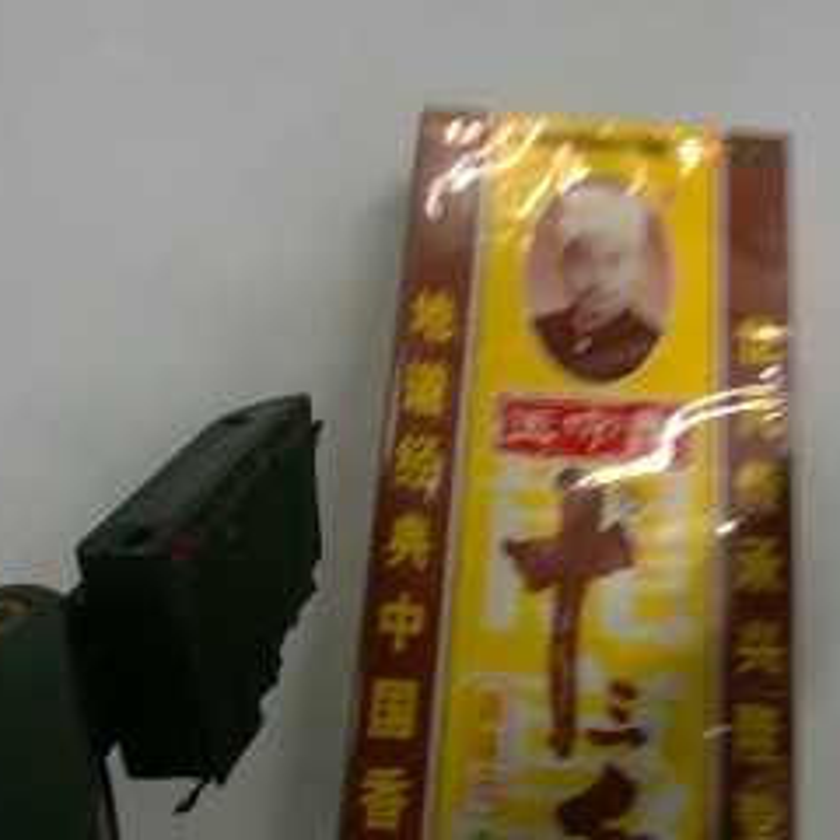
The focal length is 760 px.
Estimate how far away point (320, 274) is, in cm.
13.7
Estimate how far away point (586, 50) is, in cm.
15.0
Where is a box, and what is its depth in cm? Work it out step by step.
Position in the image: (575, 708)
Edge pixels: (383, 475), (789, 475)
Span in pixels = 789 - 383 = 406 px
Real span ≈ 5.6 cm
Distance from the camera = focal length × real span / span in pixels = 760 × 5.6 / 406 = 10.5 cm
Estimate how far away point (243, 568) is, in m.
0.07
